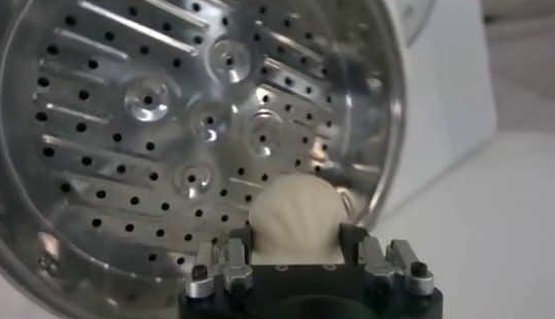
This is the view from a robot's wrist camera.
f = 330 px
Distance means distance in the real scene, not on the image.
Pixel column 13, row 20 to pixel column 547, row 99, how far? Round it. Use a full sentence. The real-world distance between pixel column 13, row 20 and pixel column 547, row 99 is approximately 38 inches.
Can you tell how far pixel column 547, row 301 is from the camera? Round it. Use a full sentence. Relative to the camera, pixel column 547, row 301 sits at a depth of 15 inches.
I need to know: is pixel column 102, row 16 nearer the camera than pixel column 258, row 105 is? yes
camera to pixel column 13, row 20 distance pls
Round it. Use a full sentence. From the viewpoint of this photo, pixel column 13, row 20 is 8 inches away.
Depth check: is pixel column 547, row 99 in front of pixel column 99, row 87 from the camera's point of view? no
